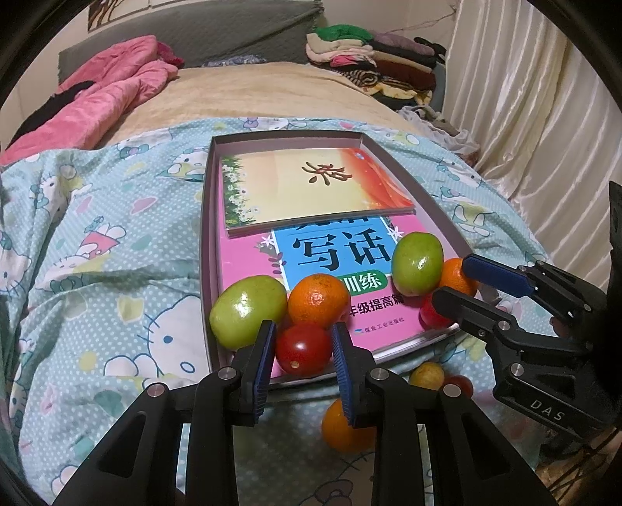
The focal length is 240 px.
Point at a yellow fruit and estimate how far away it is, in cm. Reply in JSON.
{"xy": [426, 376], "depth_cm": 13.6}
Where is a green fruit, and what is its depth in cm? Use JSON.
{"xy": [247, 311], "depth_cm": 12.5}
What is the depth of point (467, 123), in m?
1.165
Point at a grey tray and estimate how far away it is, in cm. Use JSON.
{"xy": [208, 241], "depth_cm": 17.7}
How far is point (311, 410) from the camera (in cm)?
12.8
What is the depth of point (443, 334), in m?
0.143
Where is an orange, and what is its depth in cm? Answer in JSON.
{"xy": [319, 300], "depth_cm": 13.3}
